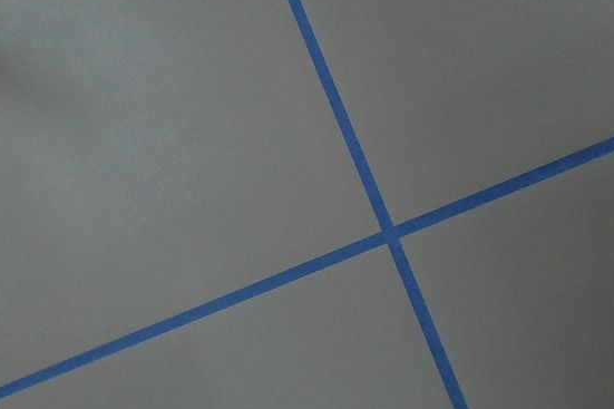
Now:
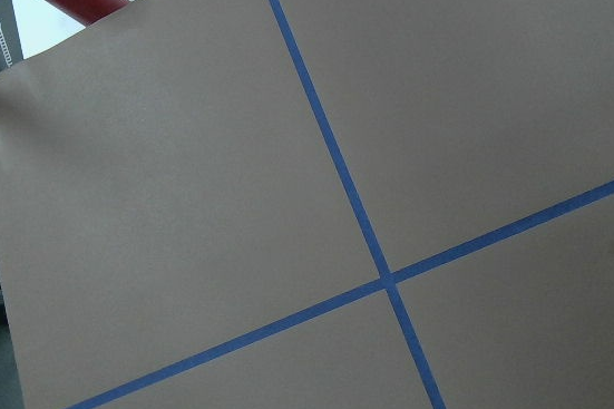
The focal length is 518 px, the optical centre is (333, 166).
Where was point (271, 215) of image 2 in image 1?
[257, 162]
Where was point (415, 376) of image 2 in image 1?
[420, 339]
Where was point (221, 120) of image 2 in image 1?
[198, 53]
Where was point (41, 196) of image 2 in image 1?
out of view
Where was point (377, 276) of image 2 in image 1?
[378, 230]
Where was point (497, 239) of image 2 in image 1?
[516, 187]
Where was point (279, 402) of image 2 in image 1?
[268, 368]
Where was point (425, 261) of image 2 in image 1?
[433, 213]
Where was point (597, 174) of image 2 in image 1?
out of view
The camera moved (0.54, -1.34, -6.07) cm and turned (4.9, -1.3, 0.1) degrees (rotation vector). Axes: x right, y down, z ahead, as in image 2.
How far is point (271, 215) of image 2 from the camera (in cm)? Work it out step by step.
Match in image 1: (257, 162)
Lens distortion: small
Without the rotation = (257, 162) rotated by (-4.9, 1.3, -0.1) degrees = (269, 206)
Disparity in y = 206 - 215 = -9 px, too small to triangulate
Depth ≈ 50.0 cm
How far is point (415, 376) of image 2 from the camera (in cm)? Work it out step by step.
Match in image 1: (420, 339)
Lens distortion: small
Without the rotation = (420, 339) rotated by (-4.9, 1.3, -0.1) degrees = (436, 390)
Disparity in x = 436 - 415 = 21 px
Pixels from centre = 436 - 333 = 103 px
Depth = (focal length · move right - pixels from centre · move ahead) / disparity = (518 · 0.54 - 103 · (-6.07)) / 21 = (279.72 - (-625.21)) / 21 = 904.93 / 21 = 43.1 cm
